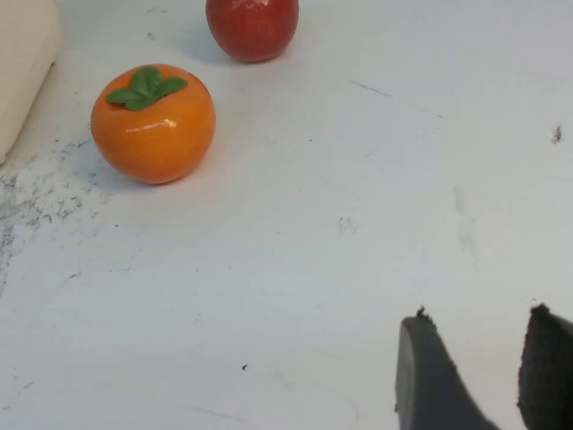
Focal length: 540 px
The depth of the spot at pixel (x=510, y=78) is 41.6 cm.
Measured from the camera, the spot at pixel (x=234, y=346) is 27.1 cm away.
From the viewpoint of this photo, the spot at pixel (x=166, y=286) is 30.7 cm away.
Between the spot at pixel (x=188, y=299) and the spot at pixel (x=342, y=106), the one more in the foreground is the spot at pixel (x=188, y=299).
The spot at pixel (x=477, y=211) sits 31.9 cm from the camera.
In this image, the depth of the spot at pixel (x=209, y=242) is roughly 32.8 cm.
